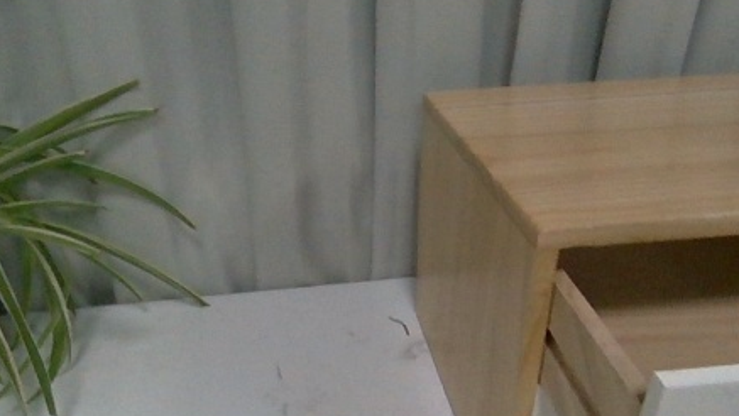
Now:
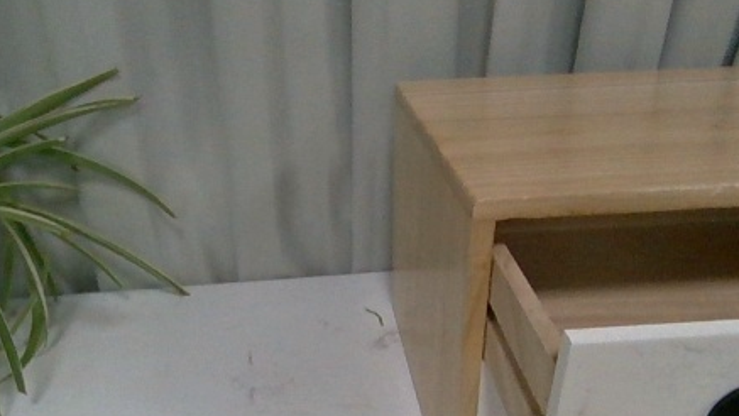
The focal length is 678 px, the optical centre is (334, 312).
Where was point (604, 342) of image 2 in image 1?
[697, 385]
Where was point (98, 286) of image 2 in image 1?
[116, 298]
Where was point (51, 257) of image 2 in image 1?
[68, 271]
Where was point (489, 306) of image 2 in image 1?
[548, 332]
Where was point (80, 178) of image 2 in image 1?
[98, 191]
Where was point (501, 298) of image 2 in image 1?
[564, 326]
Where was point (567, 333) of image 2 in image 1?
[658, 376]
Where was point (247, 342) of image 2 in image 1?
[274, 354]
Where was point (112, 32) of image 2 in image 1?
[131, 43]
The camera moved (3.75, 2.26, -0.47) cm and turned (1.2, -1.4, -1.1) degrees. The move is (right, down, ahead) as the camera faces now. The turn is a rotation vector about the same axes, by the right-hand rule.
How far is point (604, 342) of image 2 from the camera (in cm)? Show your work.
Same point in image 1: (697, 385)
Lens distortion: small
Without the rotation = (697, 385) rotated by (-1.2, 1.4, 1.1) degrees = (718, 408)
Disparity in x = 718 - 604 = 114 px
Pixels from centre = 718 - 334 = 384 px
Depth = (focal length * move right - pixels from centre * move ahead) / disparity = (678 * 3.75 - 384 * (-0.47)) / 114 = (2542.5 - (-180.48)) / 114 = 2722.98 / 114 = 23.9 cm
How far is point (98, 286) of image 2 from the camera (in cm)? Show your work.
Same point in image 1: (116, 298)
Lens distortion: small
Without the rotation = (116, 298) rotated by (-1.2, 1.4, 1.1) degrees = (134, 308)
Disparity in x = 134 - 98 = 36 px
Pixels from centre = 134 - 334 = -200 px
Depth = (focal length * move right - pixels from centre * move ahead) / disparity = (678 * 3.75 - (-200) * (-0.47)) / 36 = (2542.5 - 94) / 36 = 2448.5 / 36 = 68.0 cm
